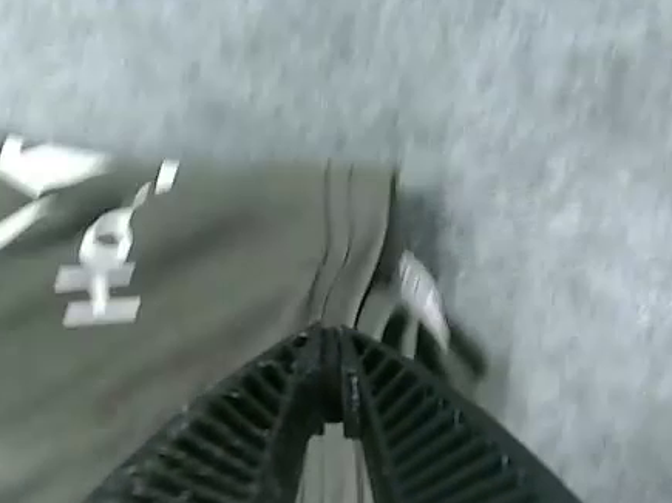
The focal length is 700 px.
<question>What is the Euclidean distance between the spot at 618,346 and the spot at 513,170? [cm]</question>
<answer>Roughly 6.5 cm.</answer>
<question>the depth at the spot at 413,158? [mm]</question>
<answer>The spot at 413,158 sits about 206 mm away.</answer>
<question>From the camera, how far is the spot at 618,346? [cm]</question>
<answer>Around 21.4 cm.</answer>
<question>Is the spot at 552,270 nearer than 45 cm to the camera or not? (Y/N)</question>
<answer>Y</answer>
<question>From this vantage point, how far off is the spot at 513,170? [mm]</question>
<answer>It's roughly 204 mm from the lens.</answer>
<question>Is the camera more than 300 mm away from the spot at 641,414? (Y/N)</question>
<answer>N</answer>
